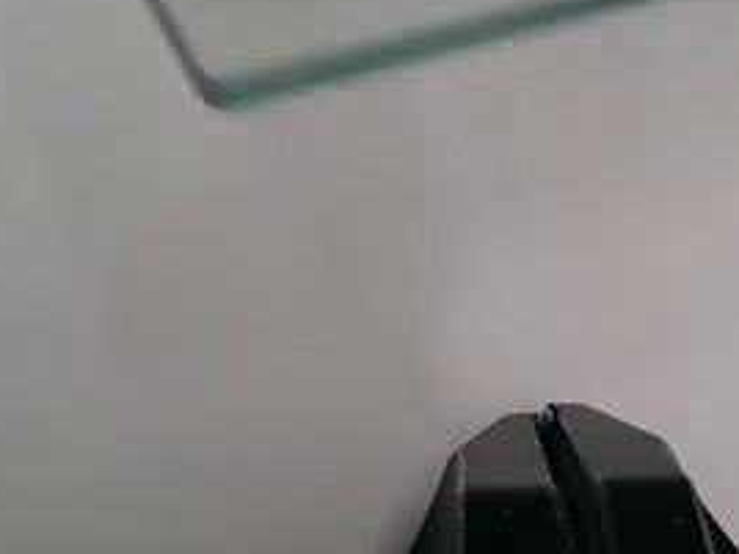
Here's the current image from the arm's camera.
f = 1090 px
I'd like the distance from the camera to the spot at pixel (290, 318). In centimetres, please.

10.8 cm

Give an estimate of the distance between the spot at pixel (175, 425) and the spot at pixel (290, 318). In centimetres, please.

1.6 cm

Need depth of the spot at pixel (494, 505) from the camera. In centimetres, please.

7.1 cm

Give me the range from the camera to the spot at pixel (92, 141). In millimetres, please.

122 mm

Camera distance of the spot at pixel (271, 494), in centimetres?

9.7 cm

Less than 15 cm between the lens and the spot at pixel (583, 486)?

yes

